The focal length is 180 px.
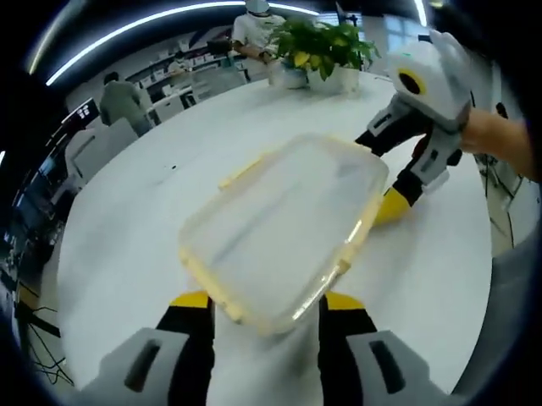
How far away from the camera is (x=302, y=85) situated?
2.041ft

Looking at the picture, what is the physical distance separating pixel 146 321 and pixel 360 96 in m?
0.812

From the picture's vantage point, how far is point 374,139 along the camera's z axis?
0.161 meters

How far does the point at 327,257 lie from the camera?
0.468 feet

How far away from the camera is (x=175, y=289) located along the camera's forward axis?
16.7 cm

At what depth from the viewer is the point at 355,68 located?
0.413m

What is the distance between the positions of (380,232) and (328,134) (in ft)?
0.759

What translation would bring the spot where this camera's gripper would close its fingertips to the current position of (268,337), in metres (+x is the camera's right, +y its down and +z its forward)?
(0.002, 0.059, 0.001)

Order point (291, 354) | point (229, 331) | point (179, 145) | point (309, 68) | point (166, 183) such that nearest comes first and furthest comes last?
1. point (291, 354)
2. point (229, 331)
3. point (166, 183)
4. point (179, 145)
5. point (309, 68)

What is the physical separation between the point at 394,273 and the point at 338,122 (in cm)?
34.5

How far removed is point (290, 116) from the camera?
407 mm

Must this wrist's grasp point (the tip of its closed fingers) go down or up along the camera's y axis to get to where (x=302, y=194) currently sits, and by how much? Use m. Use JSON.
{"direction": "up", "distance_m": 0.068}

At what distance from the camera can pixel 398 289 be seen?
0.124 m

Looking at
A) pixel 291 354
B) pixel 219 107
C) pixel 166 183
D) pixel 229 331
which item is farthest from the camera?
pixel 219 107

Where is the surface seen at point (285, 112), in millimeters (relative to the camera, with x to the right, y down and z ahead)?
(48, -268, 437)

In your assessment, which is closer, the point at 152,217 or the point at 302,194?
the point at 302,194

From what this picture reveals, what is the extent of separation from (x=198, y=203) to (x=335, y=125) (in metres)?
0.321

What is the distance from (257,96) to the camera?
24.82 inches

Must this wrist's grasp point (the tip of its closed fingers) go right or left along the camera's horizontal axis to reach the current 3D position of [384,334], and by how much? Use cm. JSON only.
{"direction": "right", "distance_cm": 5.3}

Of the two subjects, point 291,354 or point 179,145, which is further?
point 179,145

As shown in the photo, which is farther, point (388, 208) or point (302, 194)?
point (302, 194)

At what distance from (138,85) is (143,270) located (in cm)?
528.6

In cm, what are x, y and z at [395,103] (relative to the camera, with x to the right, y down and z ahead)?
(14.1, -11.8, 13.3)

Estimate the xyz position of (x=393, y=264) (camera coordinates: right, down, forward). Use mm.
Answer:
(126, 55, 142)

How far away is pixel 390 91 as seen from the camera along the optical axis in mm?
576

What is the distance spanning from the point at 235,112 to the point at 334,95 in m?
0.360

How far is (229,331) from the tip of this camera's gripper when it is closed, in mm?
69
